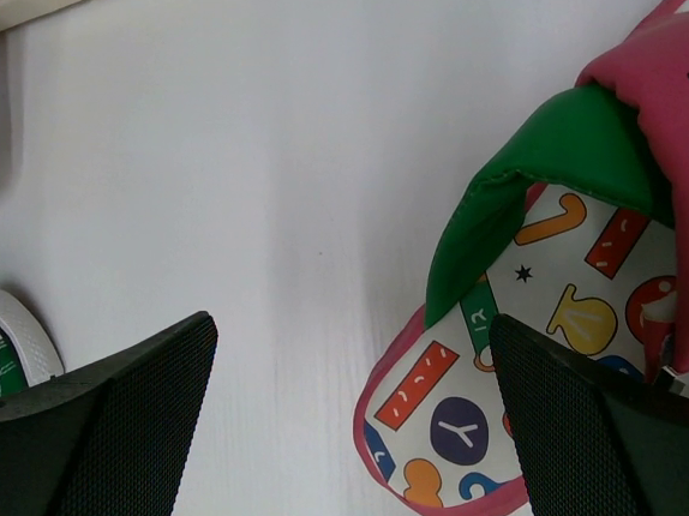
I'm wondering how far the surface at (637, 216) is from the surface at (654, 294).
Answer:
27 mm
Now determine: the surface at (234, 43) or the surface at (637, 216), which is farther from the camera?
Answer:
the surface at (234, 43)
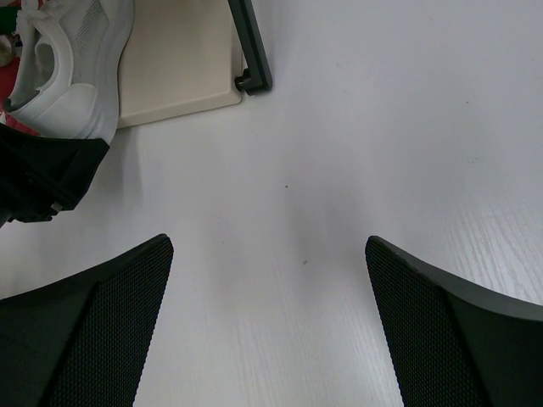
I'm wondering how far the surface at (264, 190) is from the surface at (233, 56).
Answer:
134 mm
